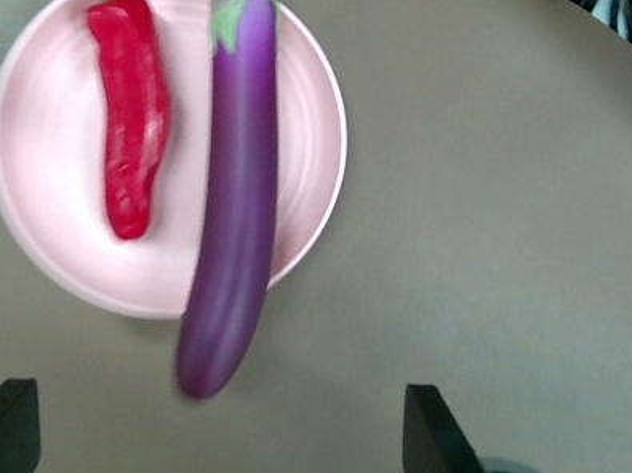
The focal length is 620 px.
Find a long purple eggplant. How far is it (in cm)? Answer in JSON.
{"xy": [236, 248], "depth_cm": 30.8}
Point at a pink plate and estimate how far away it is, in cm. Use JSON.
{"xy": [48, 112], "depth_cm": 35.5}
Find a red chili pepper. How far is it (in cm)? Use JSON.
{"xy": [119, 21], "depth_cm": 32.1}
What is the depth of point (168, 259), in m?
0.367
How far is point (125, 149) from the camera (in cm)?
33.4
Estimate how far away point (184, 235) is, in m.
0.369
